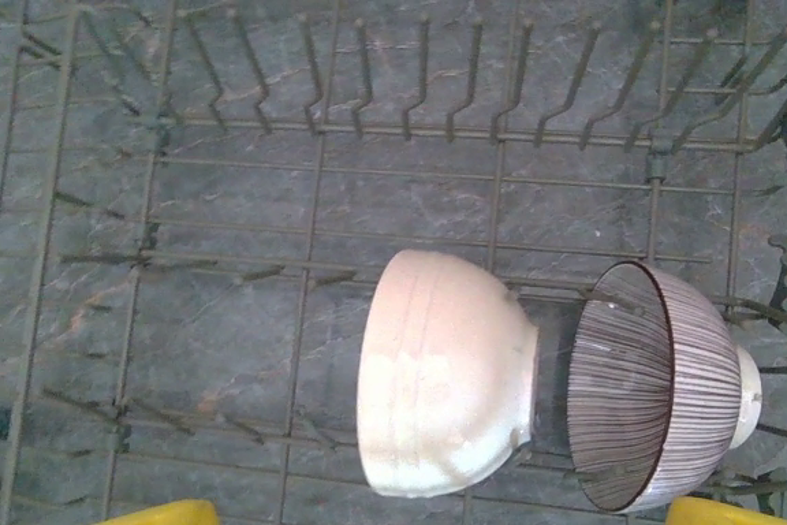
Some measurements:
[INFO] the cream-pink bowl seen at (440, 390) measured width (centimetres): 7
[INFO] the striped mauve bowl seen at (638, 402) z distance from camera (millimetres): 277
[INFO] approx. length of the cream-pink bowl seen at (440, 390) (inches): 4
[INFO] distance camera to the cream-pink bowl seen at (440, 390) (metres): 0.20
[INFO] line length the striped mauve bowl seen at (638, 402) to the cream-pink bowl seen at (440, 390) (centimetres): 13
